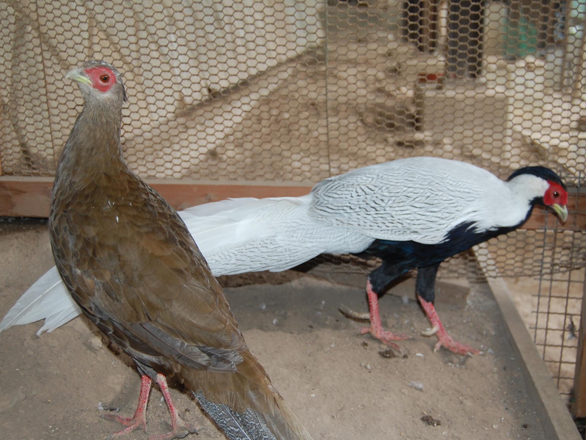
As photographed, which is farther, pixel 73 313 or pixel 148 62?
pixel 148 62

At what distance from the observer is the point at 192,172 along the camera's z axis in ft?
11.0

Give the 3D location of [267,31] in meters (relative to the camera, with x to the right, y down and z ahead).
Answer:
(-0.15, -1.08, 3.12)

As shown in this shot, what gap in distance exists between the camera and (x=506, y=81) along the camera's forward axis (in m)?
4.71

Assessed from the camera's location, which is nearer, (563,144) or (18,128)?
(18,128)

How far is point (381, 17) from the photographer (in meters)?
4.68

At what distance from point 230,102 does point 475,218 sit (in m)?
1.46

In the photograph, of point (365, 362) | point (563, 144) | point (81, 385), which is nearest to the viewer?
point (81, 385)

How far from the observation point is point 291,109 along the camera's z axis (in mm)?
4488

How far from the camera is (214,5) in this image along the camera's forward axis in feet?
10.6

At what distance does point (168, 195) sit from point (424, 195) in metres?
1.35

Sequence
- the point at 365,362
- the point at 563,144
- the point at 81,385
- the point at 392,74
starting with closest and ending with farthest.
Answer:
the point at 81,385 < the point at 365,362 < the point at 563,144 < the point at 392,74

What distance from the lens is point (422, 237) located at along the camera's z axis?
245 cm

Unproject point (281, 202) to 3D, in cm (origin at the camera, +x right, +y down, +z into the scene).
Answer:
(-6, -8, 261)

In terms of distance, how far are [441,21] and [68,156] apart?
12.8 feet

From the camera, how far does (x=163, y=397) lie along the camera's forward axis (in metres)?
2.25

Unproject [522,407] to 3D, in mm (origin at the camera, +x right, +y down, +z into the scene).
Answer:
(1026, 837, 2430)

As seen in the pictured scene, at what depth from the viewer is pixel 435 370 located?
105 inches

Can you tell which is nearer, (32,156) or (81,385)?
(81,385)

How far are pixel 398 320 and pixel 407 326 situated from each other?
78mm

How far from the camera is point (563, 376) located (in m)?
3.29

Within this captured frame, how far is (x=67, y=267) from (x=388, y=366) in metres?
1.59

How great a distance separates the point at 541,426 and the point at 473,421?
285mm
